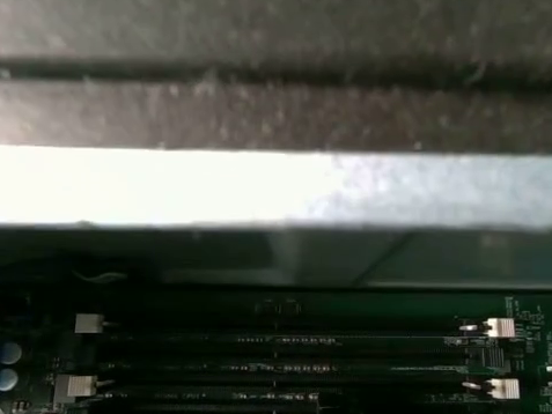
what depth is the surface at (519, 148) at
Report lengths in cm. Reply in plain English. In camera coordinates, the surface at (519, 148) has a depth of 3.0 cm.
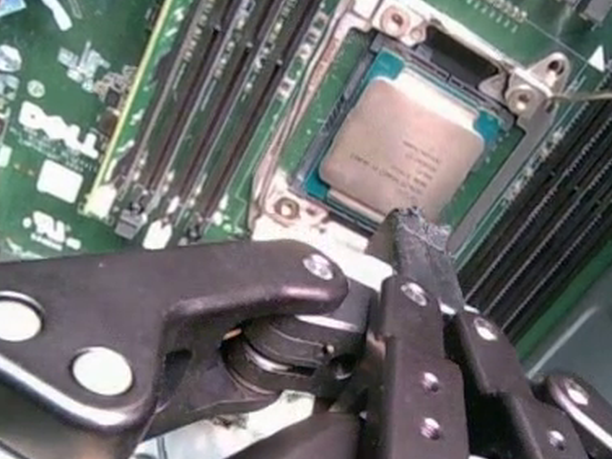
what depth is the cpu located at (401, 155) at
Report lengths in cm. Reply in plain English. In camera coordinates, the cpu located at (401, 155) has a depth of 20.7 cm.
